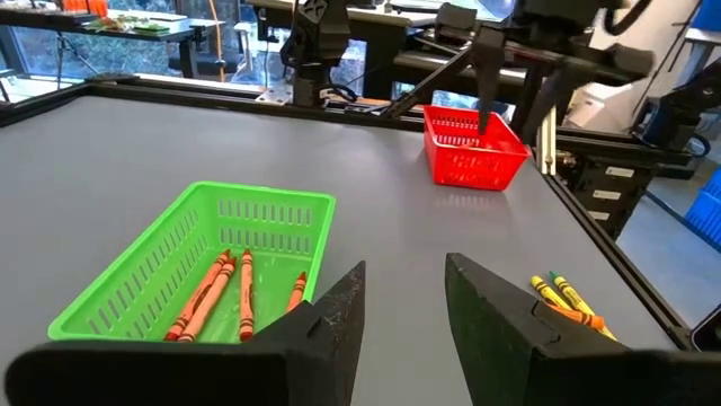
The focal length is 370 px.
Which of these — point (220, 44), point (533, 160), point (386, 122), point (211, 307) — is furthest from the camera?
point (220, 44)

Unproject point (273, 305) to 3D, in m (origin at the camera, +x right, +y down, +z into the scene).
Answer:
(-0.064, 0.069, 0.257)

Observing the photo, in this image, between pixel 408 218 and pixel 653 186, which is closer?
pixel 408 218

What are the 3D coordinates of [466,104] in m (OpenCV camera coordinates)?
(0.242, -0.241, 0.856)

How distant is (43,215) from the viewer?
0.321m

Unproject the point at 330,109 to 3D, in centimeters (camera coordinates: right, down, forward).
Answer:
(-5.5, -16.0, 60.4)

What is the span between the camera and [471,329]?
0.082 meters

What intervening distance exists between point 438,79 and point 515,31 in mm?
258

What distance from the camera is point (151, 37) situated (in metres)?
1.634

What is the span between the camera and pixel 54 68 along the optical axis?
3.090 metres

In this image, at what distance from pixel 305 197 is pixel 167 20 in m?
2.201

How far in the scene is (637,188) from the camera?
2.027 ft

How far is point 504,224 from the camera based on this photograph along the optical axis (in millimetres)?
389

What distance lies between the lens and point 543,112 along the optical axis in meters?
0.325

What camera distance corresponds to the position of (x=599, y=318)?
25.8 centimetres

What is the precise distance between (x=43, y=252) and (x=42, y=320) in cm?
7.9

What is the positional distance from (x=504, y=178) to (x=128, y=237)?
393mm

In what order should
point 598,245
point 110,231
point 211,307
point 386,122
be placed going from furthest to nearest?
point 386,122 → point 598,245 → point 110,231 → point 211,307

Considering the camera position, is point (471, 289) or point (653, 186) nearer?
point (471, 289)

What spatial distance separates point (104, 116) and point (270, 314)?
0.463m

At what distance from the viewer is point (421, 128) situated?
596 mm

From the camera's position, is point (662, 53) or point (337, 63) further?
point (662, 53)

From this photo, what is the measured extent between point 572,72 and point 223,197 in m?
0.307
